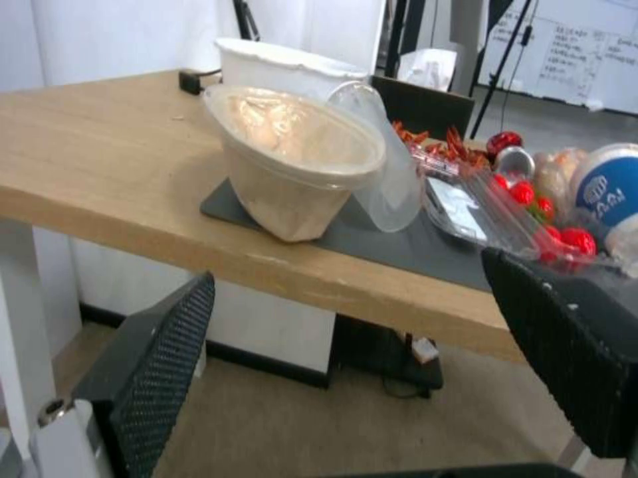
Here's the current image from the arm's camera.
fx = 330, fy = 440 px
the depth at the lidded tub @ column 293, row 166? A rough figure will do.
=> Seen from the camera, the lidded tub @ column 293, row 166 lies at a depth of 19 centimetres.
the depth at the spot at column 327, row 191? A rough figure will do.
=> Seen from the camera, the spot at column 327, row 191 lies at a depth of 21 centimetres.
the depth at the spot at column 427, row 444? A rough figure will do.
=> Seen from the camera, the spot at column 427, row 444 lies at a depth of 102 centimetres.
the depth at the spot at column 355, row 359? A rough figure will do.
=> Seen from the camera, the spot at column 355, row 359 lies at a depth of 113 centimetres.
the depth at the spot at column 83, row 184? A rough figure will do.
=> Seen from the camera, the spot at column 83, row 184 lies at a depth of 27 centimetres.
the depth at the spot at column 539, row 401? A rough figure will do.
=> Seen from the camera, the spot at column 539, row 401 lies at a depth of 124 centimetres.
